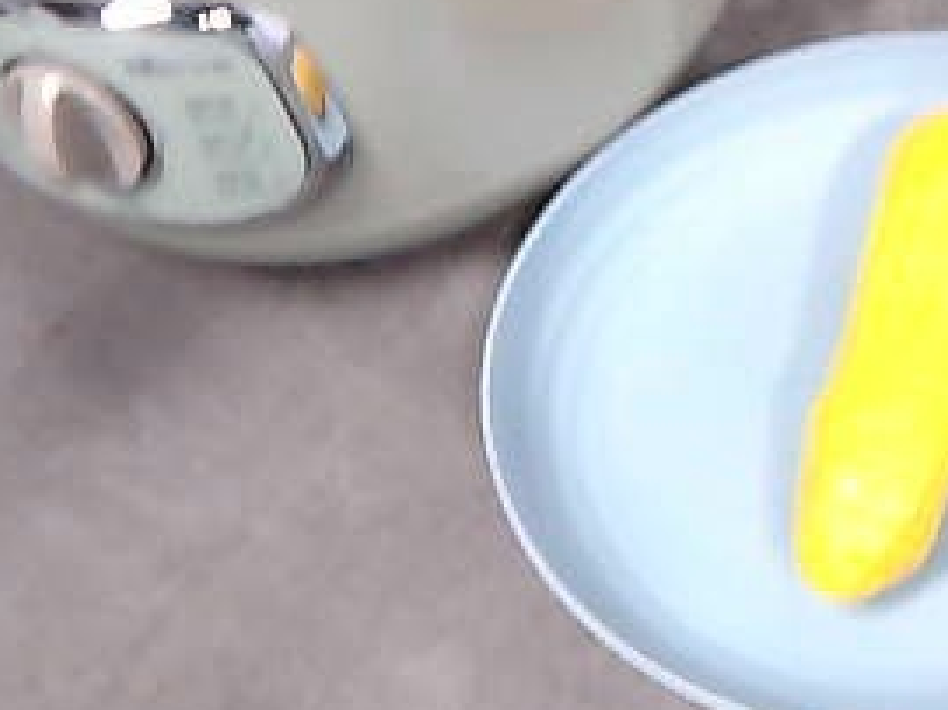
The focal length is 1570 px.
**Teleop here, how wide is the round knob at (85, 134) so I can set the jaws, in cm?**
3.8 centimeters.

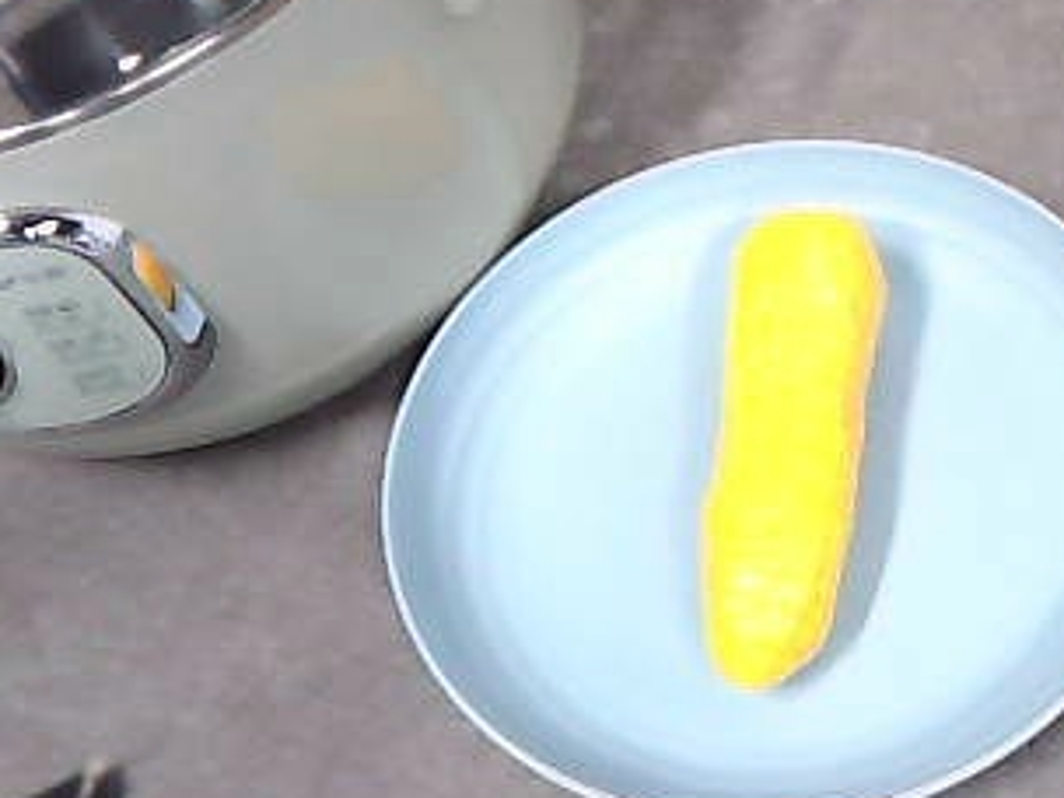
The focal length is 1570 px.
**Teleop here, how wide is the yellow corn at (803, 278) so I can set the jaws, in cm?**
3.4 centimeters.

